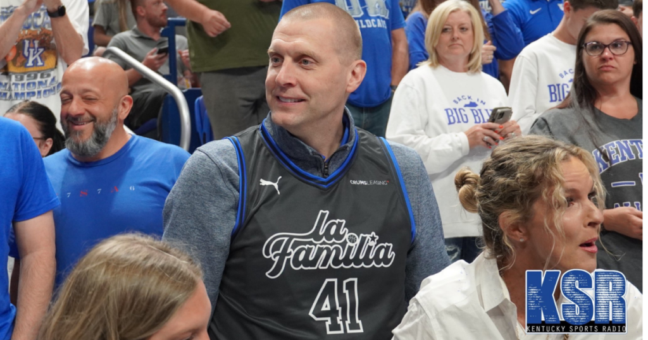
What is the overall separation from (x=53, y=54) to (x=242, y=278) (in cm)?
273

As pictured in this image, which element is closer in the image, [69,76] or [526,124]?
[69,76]

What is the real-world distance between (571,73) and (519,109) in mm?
335

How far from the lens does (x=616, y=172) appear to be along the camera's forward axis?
9.79 feet

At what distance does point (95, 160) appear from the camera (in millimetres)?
3188

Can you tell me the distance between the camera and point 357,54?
2.52 meters

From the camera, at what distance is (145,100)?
17.6ft

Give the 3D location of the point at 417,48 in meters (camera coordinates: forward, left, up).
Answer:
(4.73, -0.58, 0.75)

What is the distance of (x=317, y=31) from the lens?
2.37m

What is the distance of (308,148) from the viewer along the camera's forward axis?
2279mm

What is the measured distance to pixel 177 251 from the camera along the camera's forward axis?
5.29ft

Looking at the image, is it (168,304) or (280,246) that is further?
(280,246)

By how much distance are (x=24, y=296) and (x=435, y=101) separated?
2.18 m

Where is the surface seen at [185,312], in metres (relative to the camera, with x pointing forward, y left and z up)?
(1.48, 0.27, -0.28)

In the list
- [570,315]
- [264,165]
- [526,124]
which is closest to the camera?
[570,315]

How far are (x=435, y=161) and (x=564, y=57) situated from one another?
3.31ft

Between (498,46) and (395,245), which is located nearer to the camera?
(395,245)

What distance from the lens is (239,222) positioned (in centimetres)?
216

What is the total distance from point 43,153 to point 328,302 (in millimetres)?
2385

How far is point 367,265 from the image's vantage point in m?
2.23

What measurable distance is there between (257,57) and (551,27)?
208 cm

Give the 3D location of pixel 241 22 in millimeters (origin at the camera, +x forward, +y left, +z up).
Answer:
(4438, 478, 855)

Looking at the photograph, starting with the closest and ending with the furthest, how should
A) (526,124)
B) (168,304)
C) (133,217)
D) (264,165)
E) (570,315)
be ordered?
(168,304) → (570,315) → (264,165) → (133,217) → (526,124)
